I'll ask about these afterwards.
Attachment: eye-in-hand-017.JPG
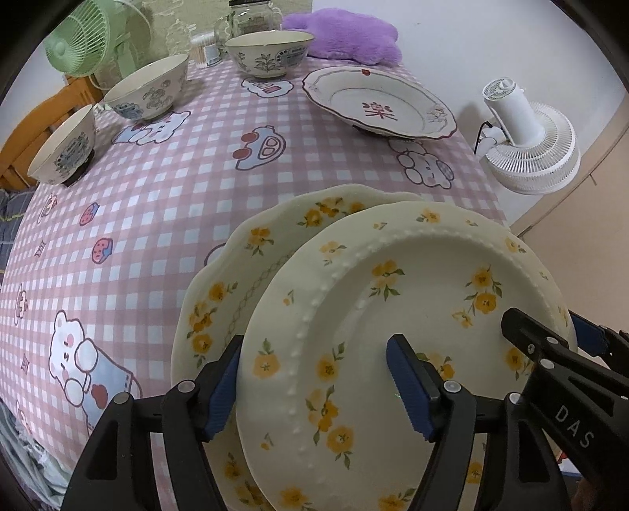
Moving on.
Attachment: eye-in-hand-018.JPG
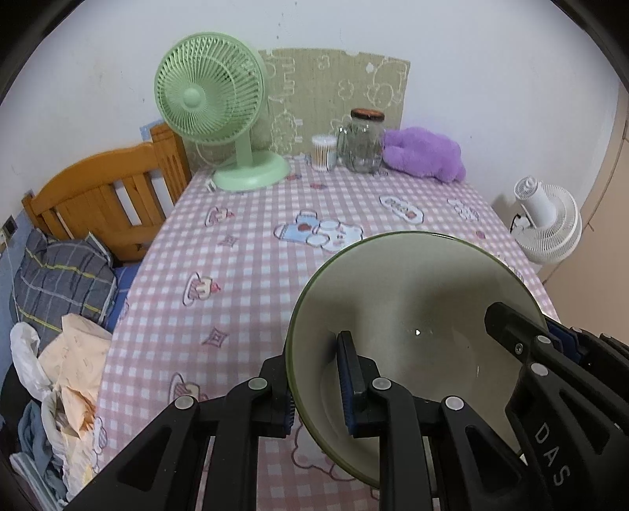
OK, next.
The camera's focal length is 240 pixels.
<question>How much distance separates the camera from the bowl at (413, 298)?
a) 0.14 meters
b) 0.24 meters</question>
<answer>a</answer>
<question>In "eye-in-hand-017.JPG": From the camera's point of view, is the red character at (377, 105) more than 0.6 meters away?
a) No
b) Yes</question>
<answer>a</answer>
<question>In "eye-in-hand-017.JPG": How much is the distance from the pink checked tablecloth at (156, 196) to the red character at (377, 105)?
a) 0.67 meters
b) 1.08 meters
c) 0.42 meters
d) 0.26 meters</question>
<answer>d</answer>
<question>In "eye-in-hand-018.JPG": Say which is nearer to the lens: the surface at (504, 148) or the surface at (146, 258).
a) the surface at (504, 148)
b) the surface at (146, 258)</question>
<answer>b</answer>
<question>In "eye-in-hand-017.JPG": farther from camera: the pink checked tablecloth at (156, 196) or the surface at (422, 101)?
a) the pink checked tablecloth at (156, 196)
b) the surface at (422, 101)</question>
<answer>b</answer>
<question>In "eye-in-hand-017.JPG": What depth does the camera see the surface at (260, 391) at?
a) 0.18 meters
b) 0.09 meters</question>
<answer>b</answer>
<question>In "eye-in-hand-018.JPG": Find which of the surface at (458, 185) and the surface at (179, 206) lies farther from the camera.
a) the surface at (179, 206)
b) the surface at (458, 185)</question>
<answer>b</answer>
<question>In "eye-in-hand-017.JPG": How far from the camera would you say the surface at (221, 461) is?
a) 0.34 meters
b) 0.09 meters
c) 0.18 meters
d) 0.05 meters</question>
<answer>b</answer>
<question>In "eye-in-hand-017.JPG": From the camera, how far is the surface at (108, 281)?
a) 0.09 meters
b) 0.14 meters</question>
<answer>b</answer>
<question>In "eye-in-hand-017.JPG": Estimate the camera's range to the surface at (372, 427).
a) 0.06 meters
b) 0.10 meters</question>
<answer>b</answer>
